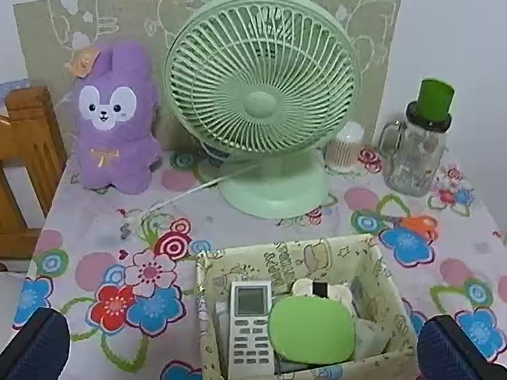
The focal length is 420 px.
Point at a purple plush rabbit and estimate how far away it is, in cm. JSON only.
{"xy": [115, 97], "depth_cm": 57.6}
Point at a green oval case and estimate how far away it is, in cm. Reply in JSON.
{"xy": [309, 329], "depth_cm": 40.4}
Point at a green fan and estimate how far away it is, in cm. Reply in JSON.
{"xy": [260, 76], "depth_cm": 41.2}
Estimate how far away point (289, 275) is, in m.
0.466
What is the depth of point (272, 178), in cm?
63.8
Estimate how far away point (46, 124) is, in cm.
62.5
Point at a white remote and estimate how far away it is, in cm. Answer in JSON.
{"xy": [248, 313], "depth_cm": 42.4}
